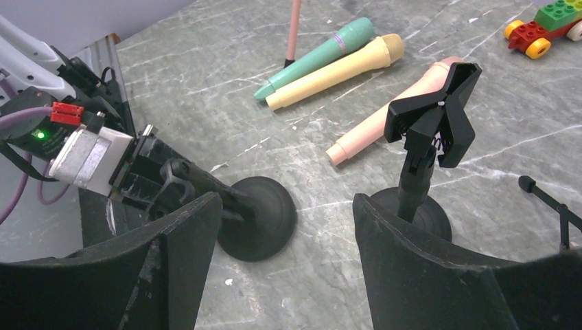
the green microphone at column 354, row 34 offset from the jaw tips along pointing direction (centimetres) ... 40
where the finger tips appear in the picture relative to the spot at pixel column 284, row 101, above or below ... below
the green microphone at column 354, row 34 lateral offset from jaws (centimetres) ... right by 10
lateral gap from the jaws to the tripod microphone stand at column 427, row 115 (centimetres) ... right by 8
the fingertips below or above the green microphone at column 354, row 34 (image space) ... below
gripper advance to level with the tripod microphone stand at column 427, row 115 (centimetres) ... 6
